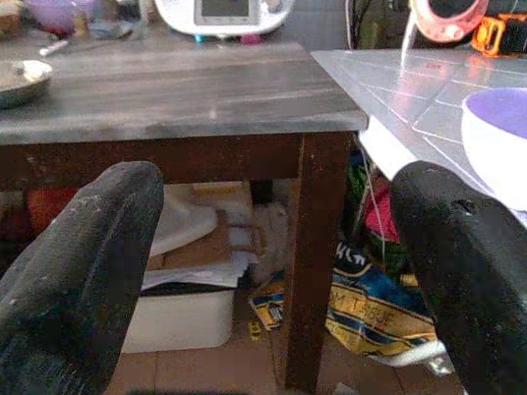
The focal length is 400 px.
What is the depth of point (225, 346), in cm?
94.5
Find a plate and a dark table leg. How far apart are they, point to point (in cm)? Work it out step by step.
Plate: pixel (10, 92), depth ≈ 42.8 cm
Dark table leg: pixel (321, 186), depth ≈ 47.3 cm
Offset in the image plane ≈ 35.7 cm
Depth offset = 47.3 − 42.8 = 4.5 cm
Straight-line distance = √(offset in the image plane² + depth offset²) = √(35.7² + 4.5²) = 36.0 cm
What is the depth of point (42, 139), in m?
0.40
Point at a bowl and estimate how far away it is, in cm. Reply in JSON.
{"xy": [515, 120], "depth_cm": 29.1}
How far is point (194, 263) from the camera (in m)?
0.84
